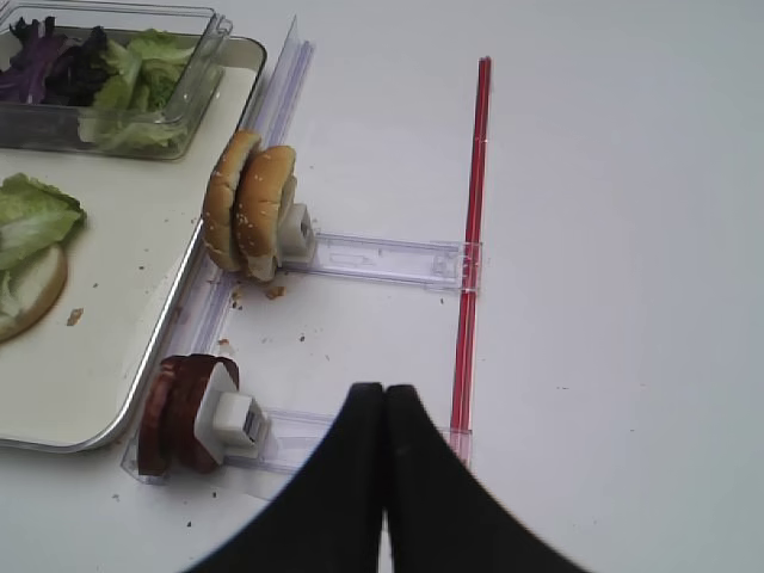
What move in the plane at right angles to the fingers makes the tool tip face the meat patties at (179,412) head-on? Use a full sentence.
For the TCP to aim directly at the meat patties at (179,412), the required in-plane correction is 97 mm left and 98 mm down.
Distance from the jaw tips to the meat patties at (179,412) along the approach axis? Use a full sentence.
The meat patties at (179,412) lie ahead of the gripper tips, along the gripper axis, by 130 mm.
